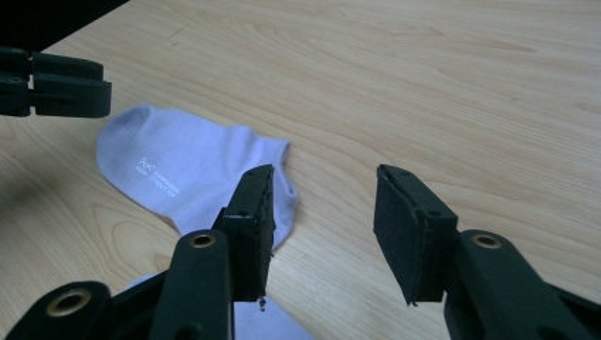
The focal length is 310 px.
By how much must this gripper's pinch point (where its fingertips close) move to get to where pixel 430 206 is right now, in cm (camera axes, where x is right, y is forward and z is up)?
(2.2, -3.9, -0.2)

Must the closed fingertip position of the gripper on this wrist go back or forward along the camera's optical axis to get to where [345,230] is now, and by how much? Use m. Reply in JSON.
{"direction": "forward", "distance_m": 0.061}

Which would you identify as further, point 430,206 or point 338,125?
point 338,125

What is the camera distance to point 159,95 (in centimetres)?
28.1

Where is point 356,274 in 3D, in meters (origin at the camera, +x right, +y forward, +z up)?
(0.029, 0.157, -0.054)

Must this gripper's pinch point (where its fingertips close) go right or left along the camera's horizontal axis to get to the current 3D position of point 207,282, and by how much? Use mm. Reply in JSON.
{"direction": "left", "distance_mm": 26}

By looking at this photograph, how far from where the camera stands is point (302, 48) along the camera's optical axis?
0.955 feet

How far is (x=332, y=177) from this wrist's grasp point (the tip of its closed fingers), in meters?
0.085

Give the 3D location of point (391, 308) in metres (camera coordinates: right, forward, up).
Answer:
(0.044, 0.145, -0.066)

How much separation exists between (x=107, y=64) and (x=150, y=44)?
0.051 m

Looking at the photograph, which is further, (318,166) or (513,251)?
(318,166)

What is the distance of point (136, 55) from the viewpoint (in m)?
0.335

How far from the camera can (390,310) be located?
0.145 metres

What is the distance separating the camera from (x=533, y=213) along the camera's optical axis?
0.162 metres

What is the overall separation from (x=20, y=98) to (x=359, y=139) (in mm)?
209

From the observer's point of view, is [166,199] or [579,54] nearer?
[166,199]

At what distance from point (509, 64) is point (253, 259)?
257mm

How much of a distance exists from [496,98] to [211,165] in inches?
8.06

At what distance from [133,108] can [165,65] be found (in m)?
0.079

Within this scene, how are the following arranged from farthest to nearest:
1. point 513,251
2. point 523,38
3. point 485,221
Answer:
point 523,38 > point 485,221 > point 513,251

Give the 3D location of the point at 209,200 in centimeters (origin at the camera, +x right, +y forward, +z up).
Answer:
(-5.5, 18.8, -1.9)

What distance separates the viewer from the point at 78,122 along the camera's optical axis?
27.6cm

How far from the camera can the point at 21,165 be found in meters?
0.251

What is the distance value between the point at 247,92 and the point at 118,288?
17.1 cm

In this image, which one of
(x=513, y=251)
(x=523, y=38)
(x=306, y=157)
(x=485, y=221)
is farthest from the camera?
(x=523, y=38)

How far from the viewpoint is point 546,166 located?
0.177 metres

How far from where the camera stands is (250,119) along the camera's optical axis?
0.242m
